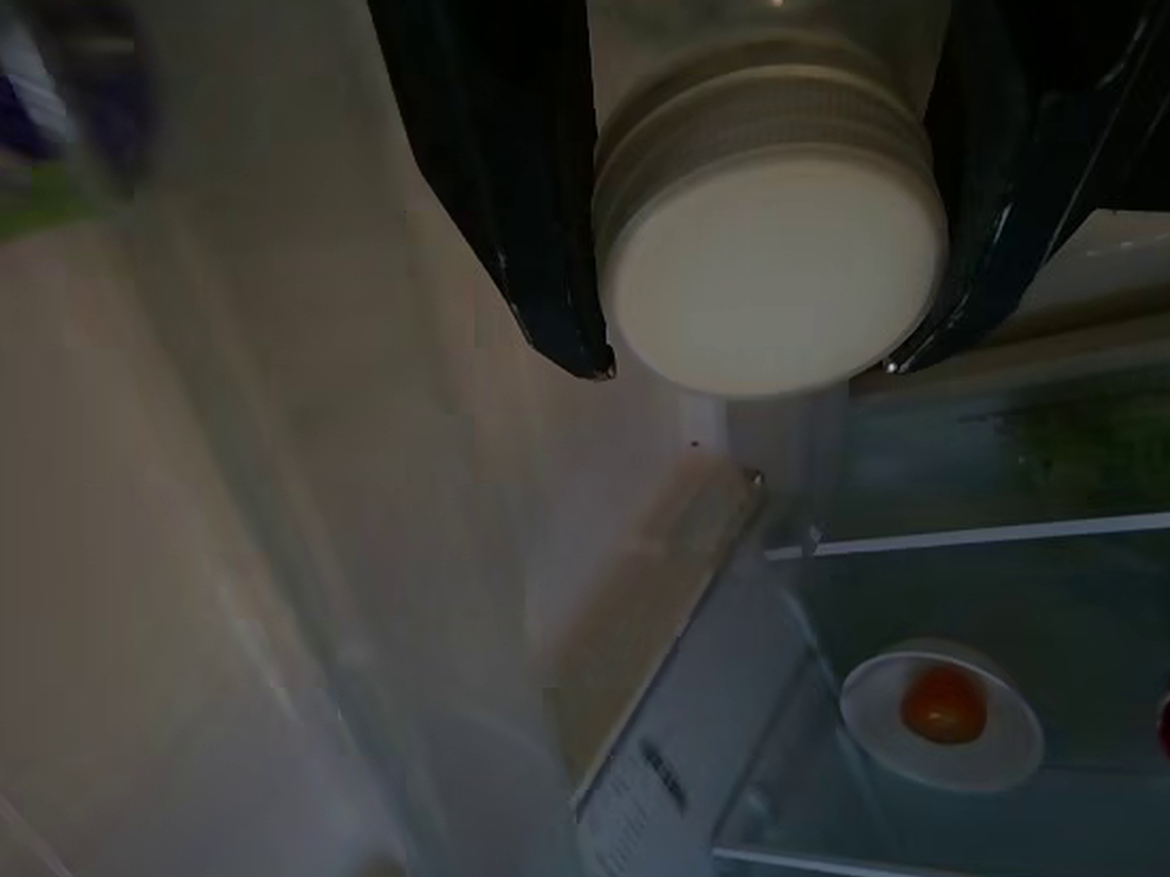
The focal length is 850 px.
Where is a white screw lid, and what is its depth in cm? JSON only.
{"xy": [766, 260], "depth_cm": 8.0}
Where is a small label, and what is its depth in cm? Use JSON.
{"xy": [643, 797], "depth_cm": 46.0}
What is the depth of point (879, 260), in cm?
8.1
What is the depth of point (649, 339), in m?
0.09
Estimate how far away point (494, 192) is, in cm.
7.1
